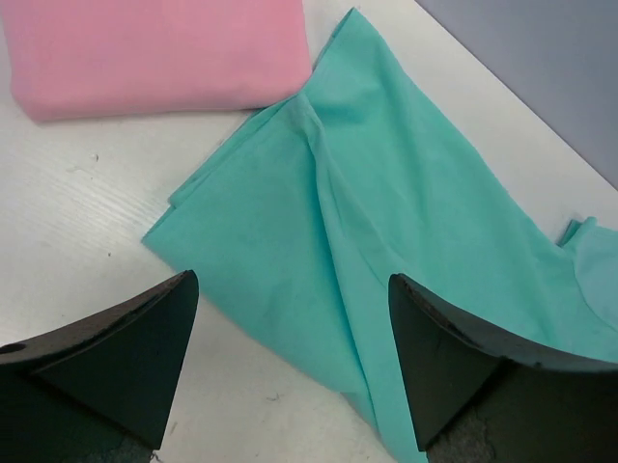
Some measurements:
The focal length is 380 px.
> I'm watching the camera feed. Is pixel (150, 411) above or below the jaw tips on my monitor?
below
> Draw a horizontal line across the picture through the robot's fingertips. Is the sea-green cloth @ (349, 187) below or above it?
above
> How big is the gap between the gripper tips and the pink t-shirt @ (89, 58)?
21.4cm
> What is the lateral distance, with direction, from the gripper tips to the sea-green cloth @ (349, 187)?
right: 3.8cm
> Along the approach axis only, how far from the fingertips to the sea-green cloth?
15.7cm
